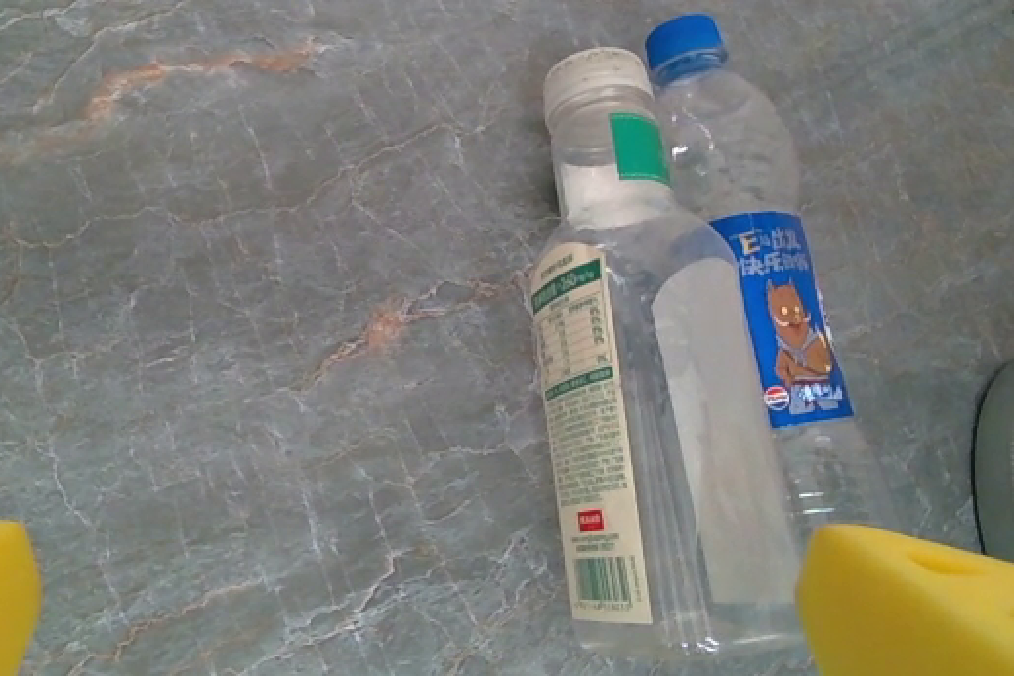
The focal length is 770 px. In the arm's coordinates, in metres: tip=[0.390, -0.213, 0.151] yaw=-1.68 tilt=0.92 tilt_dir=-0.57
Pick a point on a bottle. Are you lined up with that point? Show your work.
Bottle: at (671, 483)
Going straight down, the gripper lands at: (166, 554)
Gap right in the image: about 0.124 m
Gap up in the image: about 0.019 m
Image right, in the arm's axes = (cos(yaw), sin(yaw)) = (cos(-1.68), sin(-1.68)) = (-0.109, -0.994)
Image up, in the arm's axes = (-sin(yaw), cos(yaw)) = (0.994, -0.109)
Move = gap right * image right + gap up * image up = 0.124 * (-0.109, -0.994) + 0.019 * (0.994, -0.109) = (0.005, -0.125) m
New position = tip + move = (0.390, -0.213) + (0.005, -0.125) = (0.395, -0.338) m
Length of the move = sqrt(0.005^2 + (-0.125)^2) = 0.125 m
Lined up (within 0.02 m)? 0.125 >= 0.02, so no
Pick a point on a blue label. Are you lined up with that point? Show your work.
Blue label: at (800, 372)
Going straight down, the gripper lands at: (166, 554)
Gap right in the image: about 0.195 m
Gap up in the image: about 0.058 m
Image right, in the arm's axes = (cos(yaw), sin(yaw)) = (cos(-1.68), sin(-1.68)) = (-0.109, -0.994)
Image up, in the arm's axes = (-sin(yaw), cos(yaw)) = (0.994, -0.109)
Move = gap right * image right + gap up * image up = 0.195 * (-0.109, -0.994) + 0.058 * (0.994, -0.109) = (0.036, -0.200) m
New position = tip + move = (0.390, -0.213) + (0.036, -0.200) = (0.426, -0.413) m
Length of the move = sqrt(0.036^2 + (-0.200)^2) = 0.203 m
Lined up (within 0.02 m)? 0.203 >= 0.02, so no
